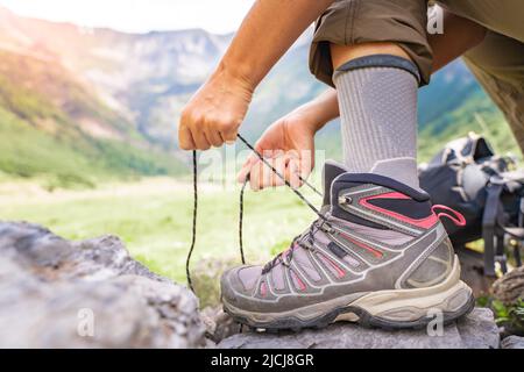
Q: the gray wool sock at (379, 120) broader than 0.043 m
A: Yes
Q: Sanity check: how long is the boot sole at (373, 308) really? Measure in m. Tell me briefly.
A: Estimated 0.269 m.
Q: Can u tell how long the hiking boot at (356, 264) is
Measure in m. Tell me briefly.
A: 0.289 m end to end.
